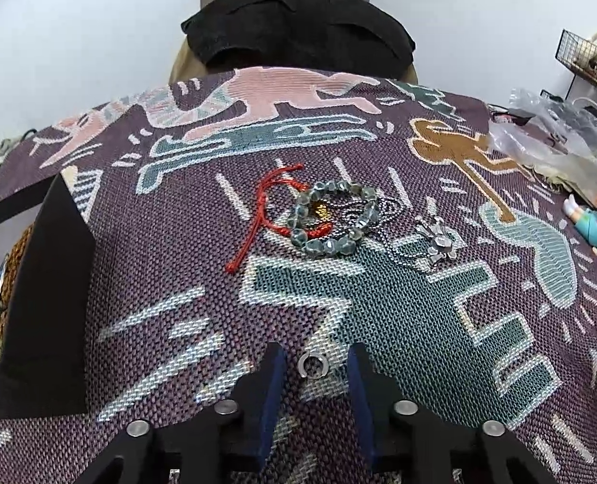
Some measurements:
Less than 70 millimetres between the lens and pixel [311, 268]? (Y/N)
N.
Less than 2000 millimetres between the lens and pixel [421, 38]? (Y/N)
Y.
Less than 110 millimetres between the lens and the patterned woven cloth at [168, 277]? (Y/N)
N.
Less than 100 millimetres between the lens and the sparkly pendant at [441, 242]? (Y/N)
N.
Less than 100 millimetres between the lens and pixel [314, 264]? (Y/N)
N.
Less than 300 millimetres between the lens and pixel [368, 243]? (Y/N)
Y.
